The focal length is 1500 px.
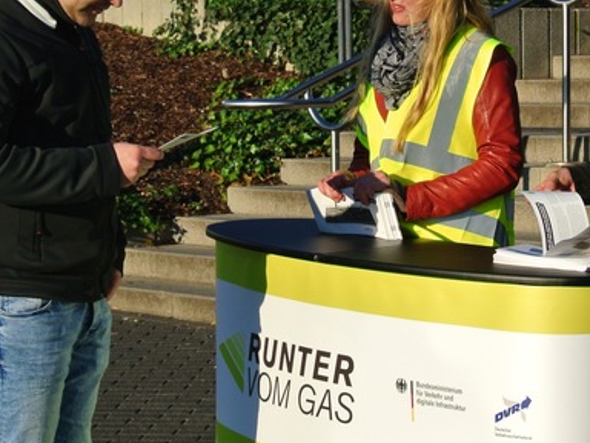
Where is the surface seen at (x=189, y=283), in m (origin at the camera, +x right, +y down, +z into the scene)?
(-0.64, 0.38, 9.12)

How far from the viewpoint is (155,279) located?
9305 millimetres

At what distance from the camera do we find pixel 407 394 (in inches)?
140

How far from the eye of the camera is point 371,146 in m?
4.42

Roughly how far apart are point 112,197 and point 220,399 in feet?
2.79

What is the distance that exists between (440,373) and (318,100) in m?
5.04

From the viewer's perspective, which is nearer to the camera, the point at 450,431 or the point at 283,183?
the point at 450,431

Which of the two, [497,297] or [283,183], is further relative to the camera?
[283,183]

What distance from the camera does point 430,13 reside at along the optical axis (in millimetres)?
4103

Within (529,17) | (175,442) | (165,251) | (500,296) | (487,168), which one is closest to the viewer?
(500,296)

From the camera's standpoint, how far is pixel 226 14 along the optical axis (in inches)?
496

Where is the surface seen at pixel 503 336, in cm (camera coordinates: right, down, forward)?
(47, 26, 336)

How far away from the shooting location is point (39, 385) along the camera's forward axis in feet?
11.7

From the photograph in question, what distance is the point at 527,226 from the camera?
867cm

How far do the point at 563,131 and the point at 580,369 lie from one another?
5.84 meters

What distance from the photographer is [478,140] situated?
4084mm

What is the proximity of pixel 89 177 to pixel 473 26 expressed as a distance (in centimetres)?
127

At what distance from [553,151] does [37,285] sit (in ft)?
20.5

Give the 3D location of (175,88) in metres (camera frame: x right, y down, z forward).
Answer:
(-0.93, -1.03, 11.66)

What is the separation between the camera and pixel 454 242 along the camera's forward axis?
4.10 meters

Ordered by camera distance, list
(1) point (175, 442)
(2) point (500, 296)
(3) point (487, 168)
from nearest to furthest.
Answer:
(2) point (500, 296) < (3) point (487, 168) < (1) point (175, 442)

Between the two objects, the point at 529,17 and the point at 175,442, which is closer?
the point at 175,442

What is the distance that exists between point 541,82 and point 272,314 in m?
7.15
